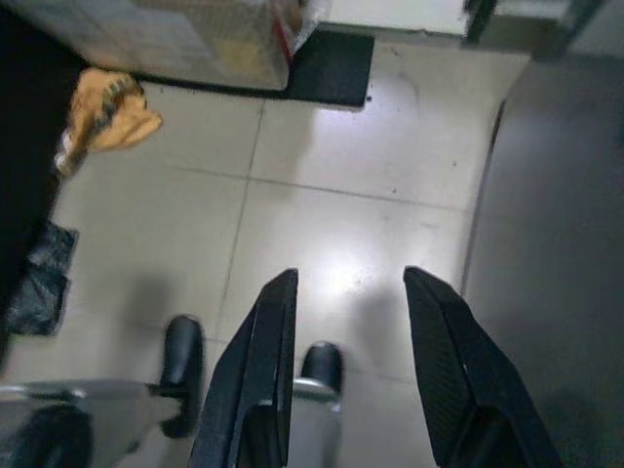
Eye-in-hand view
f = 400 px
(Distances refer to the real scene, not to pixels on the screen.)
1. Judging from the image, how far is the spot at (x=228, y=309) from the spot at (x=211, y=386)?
approx. 612 mm
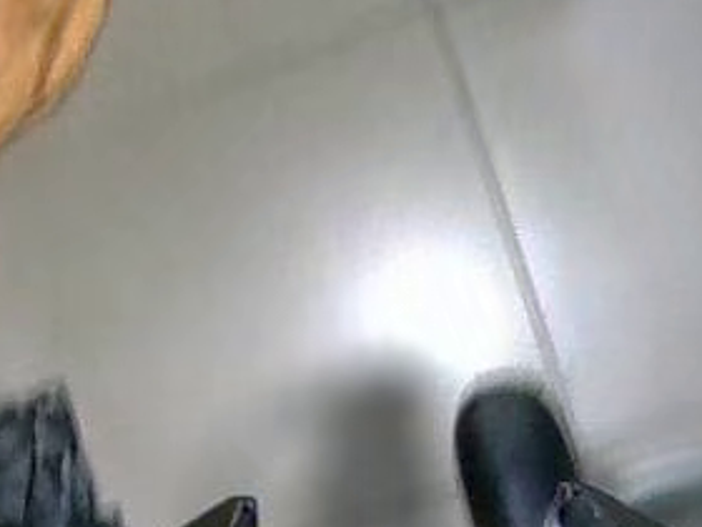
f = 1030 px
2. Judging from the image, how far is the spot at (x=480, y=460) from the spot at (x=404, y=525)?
approx. 66 mm
